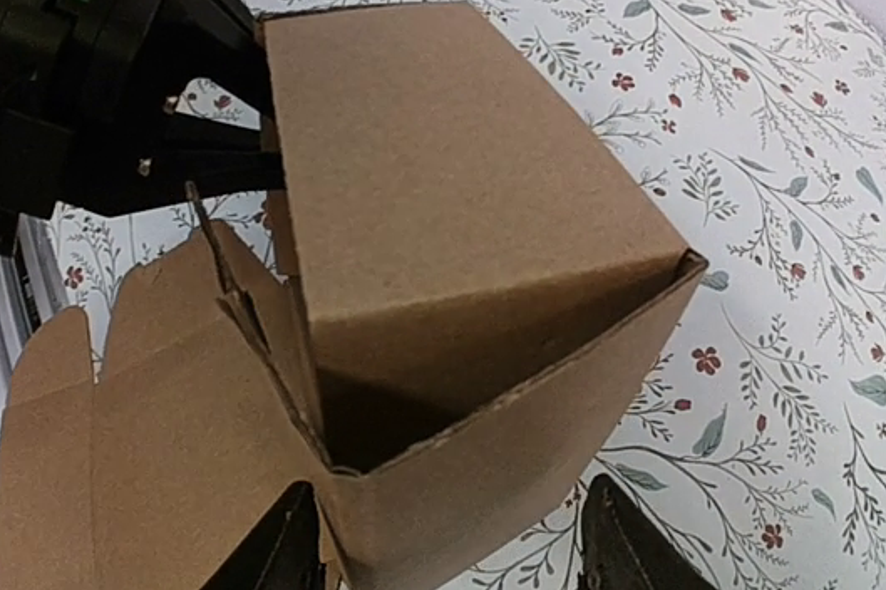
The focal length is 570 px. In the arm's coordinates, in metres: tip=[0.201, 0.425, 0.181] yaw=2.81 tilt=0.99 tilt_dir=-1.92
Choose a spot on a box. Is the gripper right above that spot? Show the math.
Box: at (486, 285)
Where the gripper would land: (441, 520)
Gap right in the picture ≈ 0.004 m
Gap up in the picture ≈ 0.026 m
Picture right, in the arm's axes = (cos(yaw), sin(yaw)) = (cos(2.81), sin(2.81)) = (-0.946, 0.326)
Picture up, in the arm's axes = (-sin(yaw), cos(yaw)) = (-0.326, -0.946)
Move = gap right × picture right + gap up × picture up = 0.004 × (-0.946, 0.326) + 0.026 × (-0.326, -0.946) = (-0.012, -0.023) m
Goal = tip + move = (0.201, 0.425) + (-0.012, -0.023) = (0.189, 0.402) m
Length of the move = √((-0.012)² + (-0.023)²) = 0.026 m
Lined up (within 0.02 m)? 0.026 ≥ 0.02, so no
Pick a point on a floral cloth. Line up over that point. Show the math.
Floral cloth: at (796, 441)
Where the gripper would land: (441, 520)
Gap right in the picture ≈ 0.194 m
Gap up in the picture ≈ 0.020 m
Picture right, in the arm's axes = (cos(yaw), sin(yaw)) = (cos(2.81), sin(2.81)) = (-0.946, 0.326)
Picture up, in the arm's axes = (-sin(yaw), cos(yaw)) = (-0.326, -0.946)
Move = gap right × picture right + gap up × picture up = 0.194 × (-0.946, 0.326) + 0.020 × (-0.326, -0.946) = (-0.190, 0.044) m
Goal = tip + move = (0.201, 0.425) + (-0.190, 0.044) = (0.011, 0.469) m
Length of the move = √((-0.190)² + 0.044²) = 0.195 m
Lined up before the move (within 0.02 m)? 0.195 ≥ 0.02, so no
